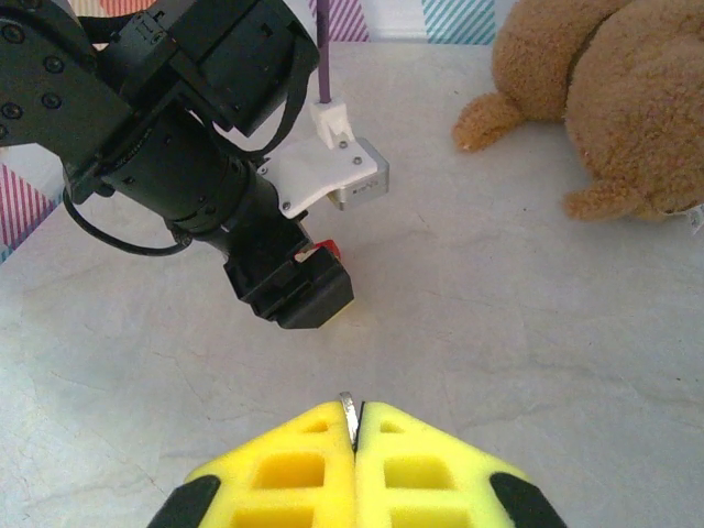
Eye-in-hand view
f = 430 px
Q1. The spot at pixel x=282, y=439 and the spot at pixel x=635, y=152: distance?
[1] 23 in
[2] 45 in
[3] 90 in
[4] 11 in
A1. 4

Q2. depth from camera for the key @ x=349, y=416
Round it.
A2. 3 in

Q3. Given 1 in, is the spot at pixel x=364, y=509 nearer the camera than that?
[1] Yes
[2] No
A3. 2

Q4. Need the closer of the spot at pixel x=240, y=168 and the spot at pixel x=282, y=439 to the camera.
[1] the spot at pixel x=282, y=439
[2] the spot at pixel x=240, y=168
A4. 1

Q5. What is the Euclidean distance between the key @ x=349, y=416 and the spot at pixel x=515, y=152?
[1] 10 in
[2] 6 in
[3] 4 in
[4] 15 in
A5. 4

Q6. i need the depth for the spot at pixel x=182, y=503
[1] 5 in
[2] 2 in
A6. 2

Q7. So how far away from us is the spot at pixel x=279, y=42 in this picture?
[1] 8 in
[2] 4 in
A7. 1

Q8. Please tell me the depth of the spot at pixel x=635, y=152 as seen from the camera.
[1] 23 in
[2] 5 in
[3] 11 in
A8. 3

